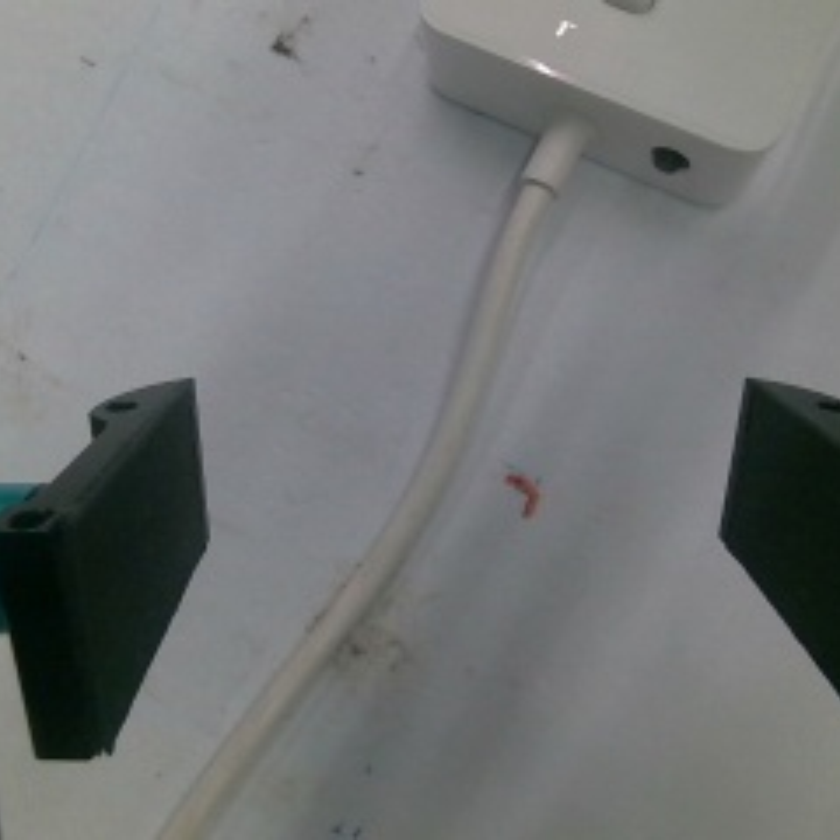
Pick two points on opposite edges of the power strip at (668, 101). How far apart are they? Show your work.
True size ~ 8.2 cm
Edges: (453, 101), (806, 101)
Size in the image = 806 - 453 = 353 px
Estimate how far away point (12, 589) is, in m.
0.074
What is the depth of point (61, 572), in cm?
7.3
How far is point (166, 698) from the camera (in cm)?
19.1
